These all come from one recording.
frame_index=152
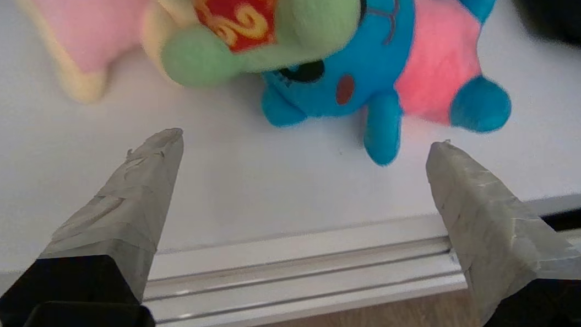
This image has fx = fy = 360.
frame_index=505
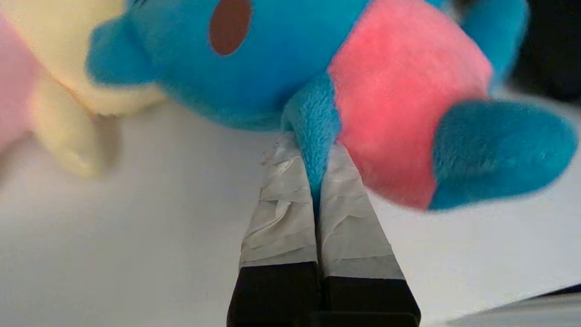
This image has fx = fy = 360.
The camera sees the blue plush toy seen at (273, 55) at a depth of 117 millimetres.
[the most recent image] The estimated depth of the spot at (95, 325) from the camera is 184 millimetres.
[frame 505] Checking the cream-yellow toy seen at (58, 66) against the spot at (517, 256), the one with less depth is the cream-yellow toy seen at (58, 66).
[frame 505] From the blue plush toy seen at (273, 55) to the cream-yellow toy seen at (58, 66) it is 130 millimetres.
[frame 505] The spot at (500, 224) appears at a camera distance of 253 millimetres.
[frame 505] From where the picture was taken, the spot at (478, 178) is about 110 millimetres away.
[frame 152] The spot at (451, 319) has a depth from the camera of 794 millimetres.
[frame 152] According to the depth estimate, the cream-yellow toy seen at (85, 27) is 215 millimetres from the camera.
